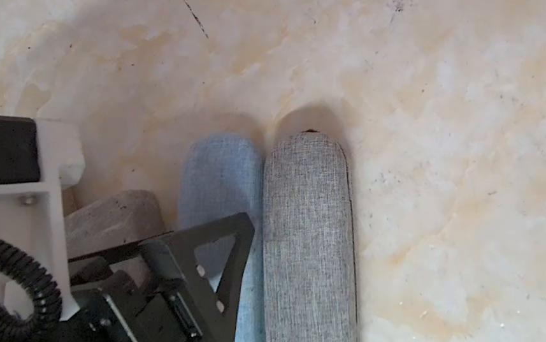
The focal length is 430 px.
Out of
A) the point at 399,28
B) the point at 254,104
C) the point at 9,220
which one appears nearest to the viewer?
the point at 9,220

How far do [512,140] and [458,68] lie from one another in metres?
0.059

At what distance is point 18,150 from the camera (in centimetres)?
22.2

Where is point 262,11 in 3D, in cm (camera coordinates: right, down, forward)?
(-0.6, -11.8, 33.8)

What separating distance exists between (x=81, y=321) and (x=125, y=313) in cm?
2.5

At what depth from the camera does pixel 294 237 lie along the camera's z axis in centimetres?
29.1

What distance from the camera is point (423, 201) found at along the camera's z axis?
0.289 metres

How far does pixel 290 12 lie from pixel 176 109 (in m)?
0.119

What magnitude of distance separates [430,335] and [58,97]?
35.7 centimetres

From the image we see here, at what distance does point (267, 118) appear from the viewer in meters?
0.334

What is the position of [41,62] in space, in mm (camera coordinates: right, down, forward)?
(-203, -92, 415)

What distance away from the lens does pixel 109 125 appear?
38.5 cm

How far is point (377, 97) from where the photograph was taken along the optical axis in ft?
0.994

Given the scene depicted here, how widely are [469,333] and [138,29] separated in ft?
1.114

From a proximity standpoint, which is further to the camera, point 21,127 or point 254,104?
point 254,104

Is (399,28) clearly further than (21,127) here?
Yes

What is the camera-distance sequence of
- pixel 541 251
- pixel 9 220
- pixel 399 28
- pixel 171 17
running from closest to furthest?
pixel 9 220, pixel 541 251, pixel 399 28, pixel 171 17

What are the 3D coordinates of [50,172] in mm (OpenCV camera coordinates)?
(-107, 0, 231)

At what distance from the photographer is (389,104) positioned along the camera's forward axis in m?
0.300

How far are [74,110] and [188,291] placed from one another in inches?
9.34

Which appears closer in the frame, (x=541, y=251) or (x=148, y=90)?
(x=541, y=251)

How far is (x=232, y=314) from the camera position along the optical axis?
0.258 metres

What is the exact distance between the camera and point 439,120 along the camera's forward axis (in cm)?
28.6
